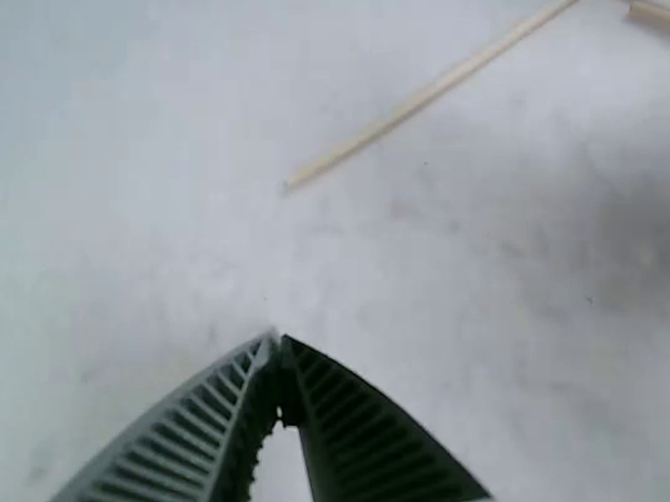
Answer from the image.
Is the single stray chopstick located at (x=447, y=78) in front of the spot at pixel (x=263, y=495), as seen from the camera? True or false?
false
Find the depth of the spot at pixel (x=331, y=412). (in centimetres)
The camera is 10.6 cm from the spot at pixel (x=331, y=412).
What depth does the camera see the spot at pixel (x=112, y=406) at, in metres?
It's roughly 0.215 m from the lens.
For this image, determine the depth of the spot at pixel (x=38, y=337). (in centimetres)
Maybe 23.6 cm.
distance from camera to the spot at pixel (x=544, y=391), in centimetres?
I'd estimate 18.4 cm.
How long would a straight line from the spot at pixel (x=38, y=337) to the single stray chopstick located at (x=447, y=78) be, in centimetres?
Around 20.8 cm, point to point.
